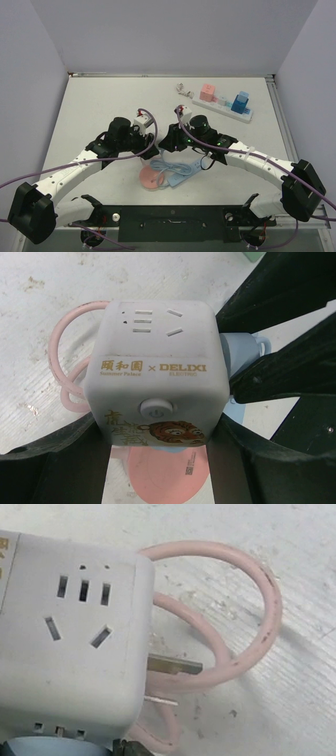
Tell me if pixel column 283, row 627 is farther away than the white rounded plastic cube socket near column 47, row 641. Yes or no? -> yes
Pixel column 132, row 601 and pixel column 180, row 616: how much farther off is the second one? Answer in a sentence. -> My estimate is 0.162 m.
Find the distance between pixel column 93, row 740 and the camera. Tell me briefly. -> 0.140 m, roughly.
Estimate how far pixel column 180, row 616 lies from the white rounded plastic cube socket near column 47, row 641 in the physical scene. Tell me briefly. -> roughly 0.178 m
